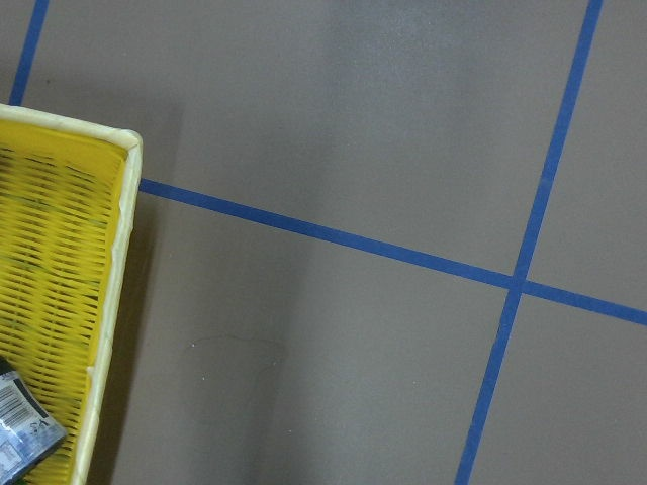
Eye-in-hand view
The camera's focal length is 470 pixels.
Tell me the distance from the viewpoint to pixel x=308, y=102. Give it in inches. 13.8 in
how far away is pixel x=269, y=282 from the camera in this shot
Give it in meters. 0.350 m
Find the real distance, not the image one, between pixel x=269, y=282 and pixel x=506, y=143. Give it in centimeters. 20.6 cm
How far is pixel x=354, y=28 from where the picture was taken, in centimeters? 35.0 cm
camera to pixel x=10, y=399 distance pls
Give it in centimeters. 31.0 cm
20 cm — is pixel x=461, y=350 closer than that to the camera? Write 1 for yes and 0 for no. 0
